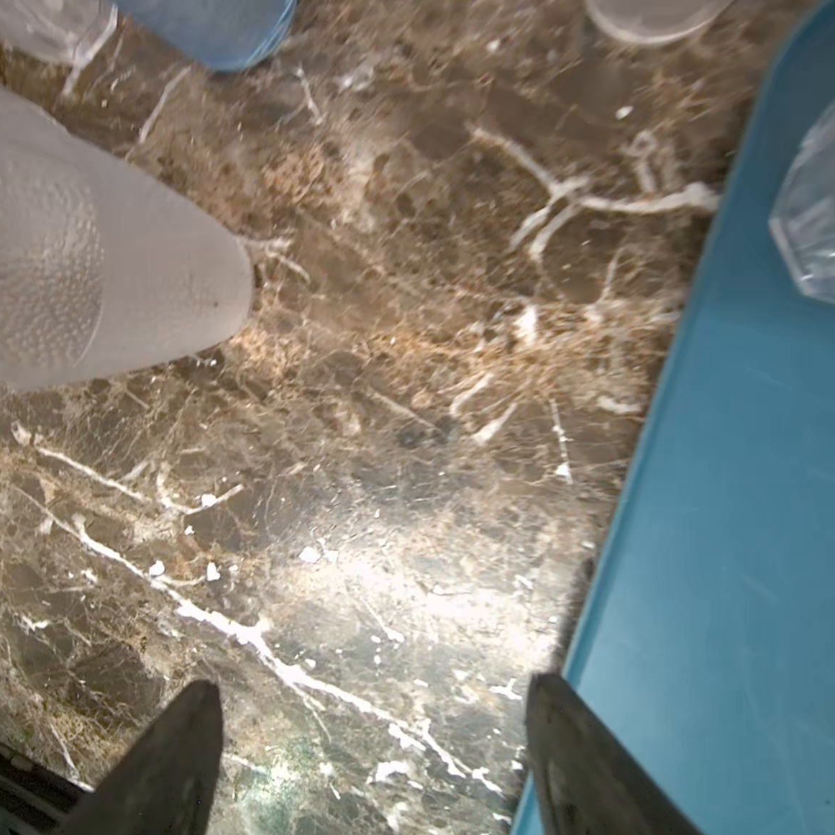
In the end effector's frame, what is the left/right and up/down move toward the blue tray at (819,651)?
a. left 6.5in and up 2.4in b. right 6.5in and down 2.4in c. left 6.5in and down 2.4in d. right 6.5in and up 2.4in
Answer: b
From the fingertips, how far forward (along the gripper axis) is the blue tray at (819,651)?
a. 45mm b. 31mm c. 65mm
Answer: c
